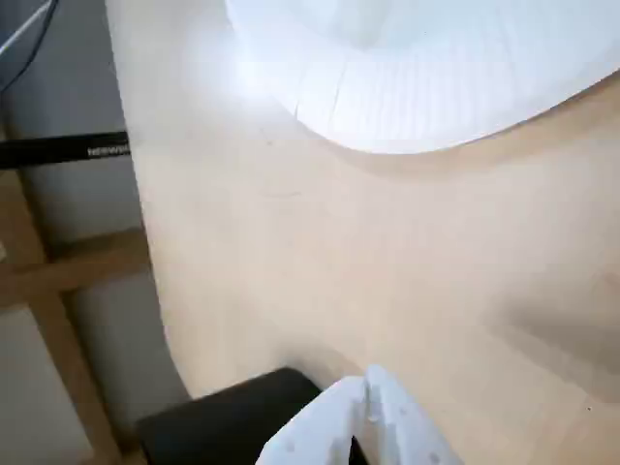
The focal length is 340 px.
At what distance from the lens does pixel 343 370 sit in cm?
17.7

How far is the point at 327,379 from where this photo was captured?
0.189m

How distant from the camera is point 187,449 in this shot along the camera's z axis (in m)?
0.147

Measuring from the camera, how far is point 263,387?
189 millimetres

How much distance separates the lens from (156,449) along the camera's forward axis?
0.477 feet
